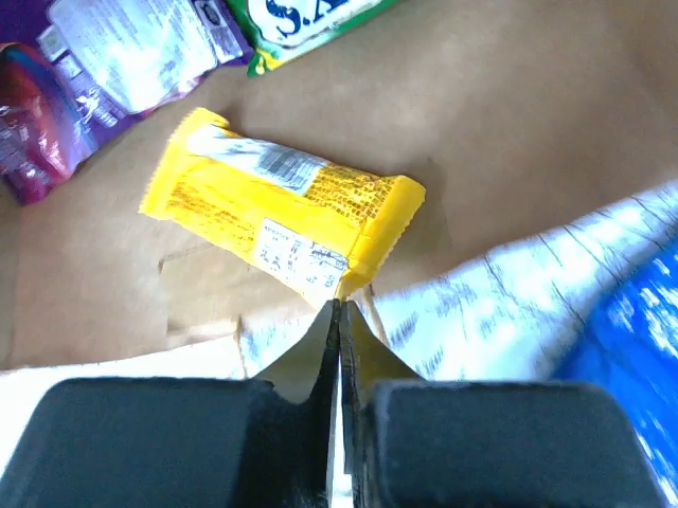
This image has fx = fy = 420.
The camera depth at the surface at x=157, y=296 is 23.0 centimetres.
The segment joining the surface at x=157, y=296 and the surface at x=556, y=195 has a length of 20.6 centimetres.
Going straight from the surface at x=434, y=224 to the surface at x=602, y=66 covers 9.2 centimetres.
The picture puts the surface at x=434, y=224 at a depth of 18.6 centimetres.
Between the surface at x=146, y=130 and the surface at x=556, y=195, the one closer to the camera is the surface at x=556, y=195.
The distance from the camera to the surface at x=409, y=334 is 18.8 centimetres.
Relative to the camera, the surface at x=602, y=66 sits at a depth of 16.7 centimetres.
